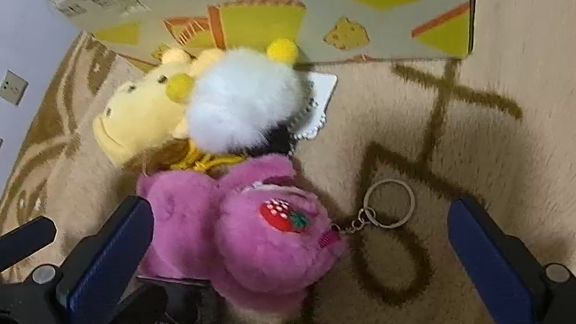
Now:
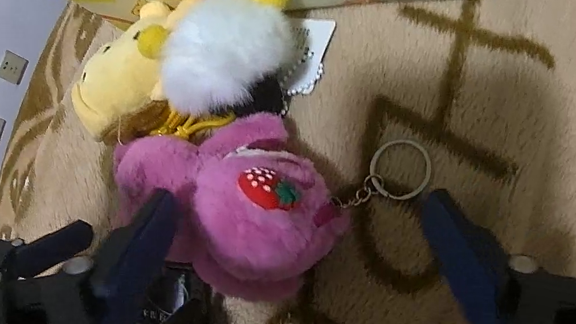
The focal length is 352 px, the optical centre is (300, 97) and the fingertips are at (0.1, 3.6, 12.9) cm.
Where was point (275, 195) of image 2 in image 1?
[290, 221]
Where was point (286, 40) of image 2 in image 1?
[297, 93]
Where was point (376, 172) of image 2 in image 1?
[369, 206]
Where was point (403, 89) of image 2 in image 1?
[393, 136]
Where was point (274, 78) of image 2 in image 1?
[285, 125]
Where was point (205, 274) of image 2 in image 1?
[221, 289]
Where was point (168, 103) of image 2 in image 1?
[189, 142]
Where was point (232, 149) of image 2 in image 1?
[249, 184]
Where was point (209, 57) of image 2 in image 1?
[233, 107]
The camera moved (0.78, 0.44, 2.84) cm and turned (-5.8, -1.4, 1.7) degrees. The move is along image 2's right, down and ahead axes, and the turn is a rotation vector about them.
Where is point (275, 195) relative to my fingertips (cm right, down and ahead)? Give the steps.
Match in image 1: (290, 221)
Lens distortion: small
Corrected for the turn = (290, 221) rotated by (5.8, 1.4, -1.7) degrees = (302, 182)
Shift in x = 302 − 275 = 27 px
Pixels from centre = 302 − 300 = 2 px
Depth = (focal length × move right − pixels from centre × move ahead) / shift = (352 × 0.78 − 2 × 2.84) / 27 = (274.56 − 5.68) / 27 = 268.88 / 27 = 10.0 cm
Right of the camera = (x − centre x) × depth / focal length = (275 − 300) × 10.0 / 352 = -0.7 cm
Down from the camera = (y − centre y) × depth / focal length = (195 − 97) × 10.0 / 352 = 2.8 cm
Offset = (right, down, depth) − fingertips = (-0.7, 2.8, 10.0) − (0.1, 3.6, 12.9) = (-0.8, -0.8, -2.9) cm
Between the fingers? maybe
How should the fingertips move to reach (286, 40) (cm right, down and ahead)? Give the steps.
Match in image 1: (297, 93)
Lens distortion: small
Corrected for the turn = (297, 93) rotated by (5.8, 1.4, -1.7) degrees = (305, 57)
Shift in x = 305 − 286 = 19 px
Pixels from centre = 305 − 300 = 5 px
Depth = (focal length × move right − pixels from centre × move ahead) / shift = (352 × 0.78 − 5 × 2.84) / 19 = (274.56 − 14.2) / 19 = 260.36 / 19 = 13.7 cm
Right of the camera = (x − centre x) × depth / focal length = (286 − 300) × 13.7 / 352 = -0.5 cm
Down from the camera = (y − centre y) × depth / focal length = (40 − 97) × 13.7 / 352 = -2.2 cm
Offset = (right, down, depth) − fingertips = (-0.5, -2.2, 13.7) − (0.1, 3.6, 12.9) = (-0.6, -5.8, 0.8) cm
Between the fingers? no
